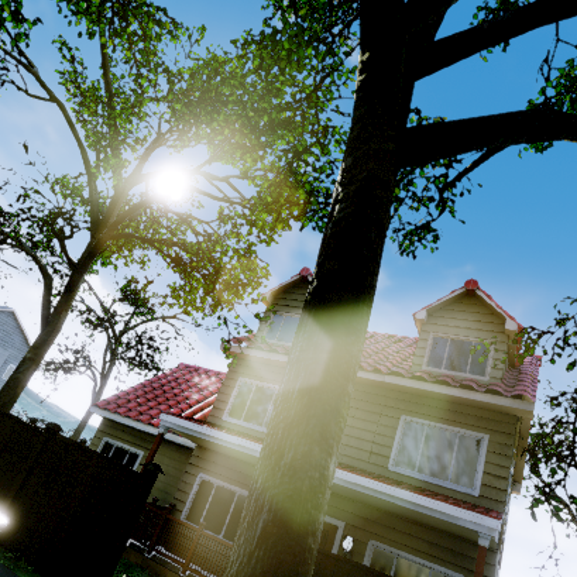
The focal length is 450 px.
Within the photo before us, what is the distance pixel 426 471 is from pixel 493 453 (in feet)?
4.95

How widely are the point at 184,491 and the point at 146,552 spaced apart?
2.35 m

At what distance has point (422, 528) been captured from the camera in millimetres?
9797

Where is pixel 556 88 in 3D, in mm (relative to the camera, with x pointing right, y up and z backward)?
(5466, 4050, -9820)

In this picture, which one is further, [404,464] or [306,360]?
[404,464]

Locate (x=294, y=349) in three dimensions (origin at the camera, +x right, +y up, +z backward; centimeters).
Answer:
(4, -47, -339)

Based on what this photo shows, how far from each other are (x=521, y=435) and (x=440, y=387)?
7.22 meters

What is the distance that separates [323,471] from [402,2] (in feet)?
10.8

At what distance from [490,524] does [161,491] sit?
9665 millimetres

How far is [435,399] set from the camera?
37.1 feet

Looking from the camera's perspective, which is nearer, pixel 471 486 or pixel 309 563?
pixel 309 563

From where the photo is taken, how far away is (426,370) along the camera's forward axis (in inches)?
463

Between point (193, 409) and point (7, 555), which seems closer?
point (7, 555)

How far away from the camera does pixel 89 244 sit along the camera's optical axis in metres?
17.3

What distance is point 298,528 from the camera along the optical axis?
8.91 ft

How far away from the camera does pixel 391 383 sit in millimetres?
11430

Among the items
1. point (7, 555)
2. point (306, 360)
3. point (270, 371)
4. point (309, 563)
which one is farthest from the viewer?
point (270, 371)

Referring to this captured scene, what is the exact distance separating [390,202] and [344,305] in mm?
1109

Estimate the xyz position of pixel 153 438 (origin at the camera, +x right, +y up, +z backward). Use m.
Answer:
(-4.57, -5.09, -14.73)

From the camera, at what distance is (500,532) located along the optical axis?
931 centimetres

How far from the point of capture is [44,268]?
16414mm

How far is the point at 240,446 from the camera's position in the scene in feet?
33.8

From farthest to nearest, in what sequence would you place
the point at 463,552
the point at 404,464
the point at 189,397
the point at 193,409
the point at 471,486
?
1. the point at 189,397
2. the point at 193,409
3. the point at 404,464
4. the point at 471,486
5. the point at 463,552
